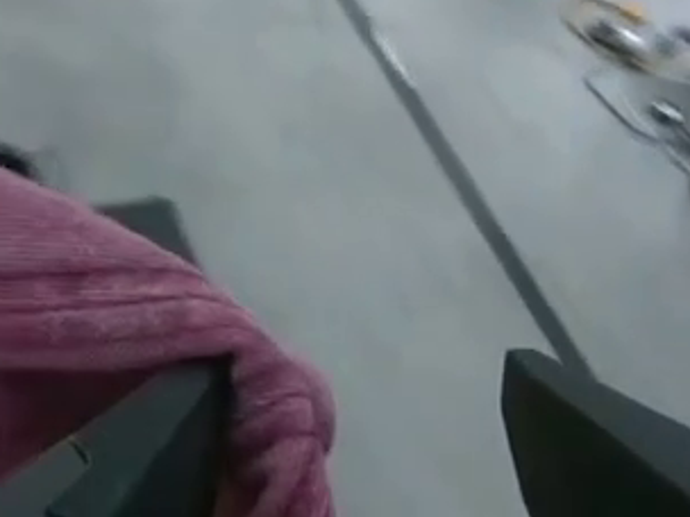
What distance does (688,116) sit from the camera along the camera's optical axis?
8.906 ft

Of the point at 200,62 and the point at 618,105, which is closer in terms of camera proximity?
the point at 200,62

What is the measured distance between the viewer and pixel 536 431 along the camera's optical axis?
95 mm

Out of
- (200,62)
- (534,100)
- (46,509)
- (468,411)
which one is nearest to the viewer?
(46,509)

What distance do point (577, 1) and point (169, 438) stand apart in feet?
10.463

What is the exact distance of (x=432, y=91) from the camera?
215.4 cm

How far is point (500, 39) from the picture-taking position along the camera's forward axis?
98.94 inches

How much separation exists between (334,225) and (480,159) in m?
0.588

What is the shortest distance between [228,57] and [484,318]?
90.4 cm

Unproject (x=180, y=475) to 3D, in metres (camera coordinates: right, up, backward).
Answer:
(-0.018, -0.023, -0.079)

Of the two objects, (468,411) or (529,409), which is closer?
(529,409)

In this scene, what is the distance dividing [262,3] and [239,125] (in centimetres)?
53.0

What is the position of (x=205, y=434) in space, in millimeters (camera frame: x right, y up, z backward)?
(-17, -21, -89)

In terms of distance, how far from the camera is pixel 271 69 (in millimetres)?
1901

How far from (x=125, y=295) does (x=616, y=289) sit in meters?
2.010

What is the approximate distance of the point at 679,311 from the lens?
6.657ft

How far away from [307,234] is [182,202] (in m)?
0.281

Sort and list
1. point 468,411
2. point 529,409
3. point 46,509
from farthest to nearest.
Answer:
point 468,411 > point 529,409 > point 46,509

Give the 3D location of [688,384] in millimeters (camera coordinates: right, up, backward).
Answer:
(837, -308, -1863)

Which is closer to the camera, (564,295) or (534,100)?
(564,295)

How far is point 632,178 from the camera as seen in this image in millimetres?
2341

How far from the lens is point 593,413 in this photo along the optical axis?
84 millimetres

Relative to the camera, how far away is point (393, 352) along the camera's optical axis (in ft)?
5.006
